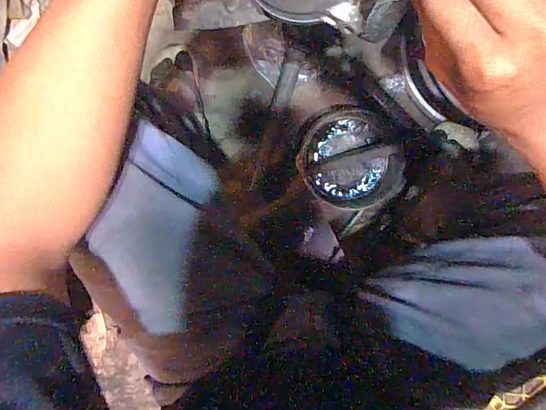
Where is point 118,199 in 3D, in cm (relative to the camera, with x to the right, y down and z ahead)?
(-12.8, -0.5, 31.9)

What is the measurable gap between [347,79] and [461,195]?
31.4cm

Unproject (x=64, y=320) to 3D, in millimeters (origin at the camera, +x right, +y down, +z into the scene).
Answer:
(-143, 79, 263)

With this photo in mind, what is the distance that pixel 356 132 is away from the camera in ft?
2.54

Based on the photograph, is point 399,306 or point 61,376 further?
point 399,306

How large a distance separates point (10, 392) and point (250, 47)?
0.68 m

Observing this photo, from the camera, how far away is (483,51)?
0.19 m

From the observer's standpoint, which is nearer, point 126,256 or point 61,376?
point 61,376

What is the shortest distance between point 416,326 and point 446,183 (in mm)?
382

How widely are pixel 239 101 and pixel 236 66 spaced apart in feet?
0.23

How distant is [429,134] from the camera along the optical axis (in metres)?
0.74

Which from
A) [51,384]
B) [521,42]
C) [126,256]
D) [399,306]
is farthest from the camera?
[399,306]

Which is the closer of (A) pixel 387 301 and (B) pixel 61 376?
(B) pixel 61 376

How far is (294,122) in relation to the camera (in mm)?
768

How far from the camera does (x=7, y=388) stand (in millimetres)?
219

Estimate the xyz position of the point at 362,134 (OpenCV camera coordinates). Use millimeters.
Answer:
(183, -145, 775)

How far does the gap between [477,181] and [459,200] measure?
4.9 cm

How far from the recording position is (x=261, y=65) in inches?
30.08

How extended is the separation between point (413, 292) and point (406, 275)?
23mm

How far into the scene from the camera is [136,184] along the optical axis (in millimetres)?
325

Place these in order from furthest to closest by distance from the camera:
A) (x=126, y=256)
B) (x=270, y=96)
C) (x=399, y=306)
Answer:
1. (x=270, y=96)
2. (x=399, y=306)
3. (x=126, y=256)

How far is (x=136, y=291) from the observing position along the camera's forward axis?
0.35 meters

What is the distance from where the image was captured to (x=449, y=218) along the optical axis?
744 millimetres
